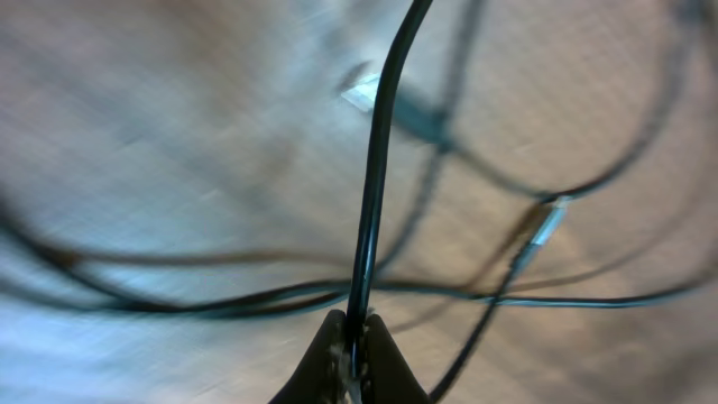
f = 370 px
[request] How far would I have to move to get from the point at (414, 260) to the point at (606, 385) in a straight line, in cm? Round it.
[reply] 19
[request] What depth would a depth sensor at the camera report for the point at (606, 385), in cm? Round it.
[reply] 25
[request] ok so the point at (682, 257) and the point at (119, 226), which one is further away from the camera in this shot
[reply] point at (682, 257)
